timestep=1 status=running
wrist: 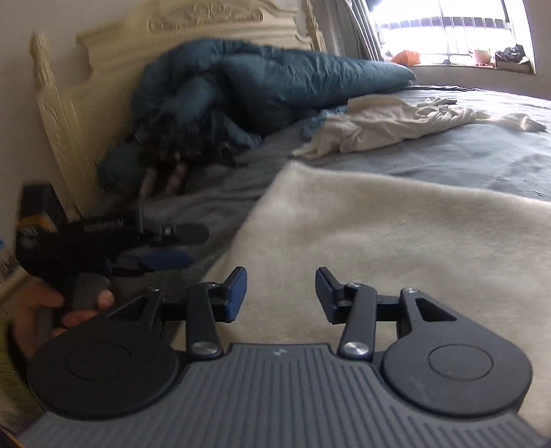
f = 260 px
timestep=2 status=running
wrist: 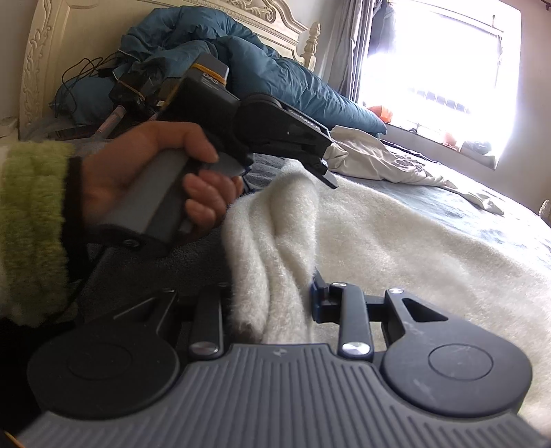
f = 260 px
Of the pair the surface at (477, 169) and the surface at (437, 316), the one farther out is the surface at (477, 169).
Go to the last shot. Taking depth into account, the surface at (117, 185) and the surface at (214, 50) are 27.9 inches apart.
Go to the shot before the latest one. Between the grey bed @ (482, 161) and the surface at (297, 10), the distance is 72.0 inches.
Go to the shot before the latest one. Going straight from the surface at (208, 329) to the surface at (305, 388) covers 1.3 inches.
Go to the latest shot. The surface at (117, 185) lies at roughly 5.5 inches from the camera.
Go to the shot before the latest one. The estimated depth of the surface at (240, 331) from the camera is 7.0 inches.
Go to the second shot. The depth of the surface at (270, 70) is 29.5 inches.
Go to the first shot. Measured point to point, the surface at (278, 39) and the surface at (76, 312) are 68.4 inches apart.
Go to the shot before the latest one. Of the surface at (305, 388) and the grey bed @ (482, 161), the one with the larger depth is the grey bed @ (482, 161).
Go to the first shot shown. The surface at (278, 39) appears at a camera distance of 54.4 inches.
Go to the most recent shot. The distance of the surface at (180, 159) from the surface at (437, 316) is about 6.5 inches.
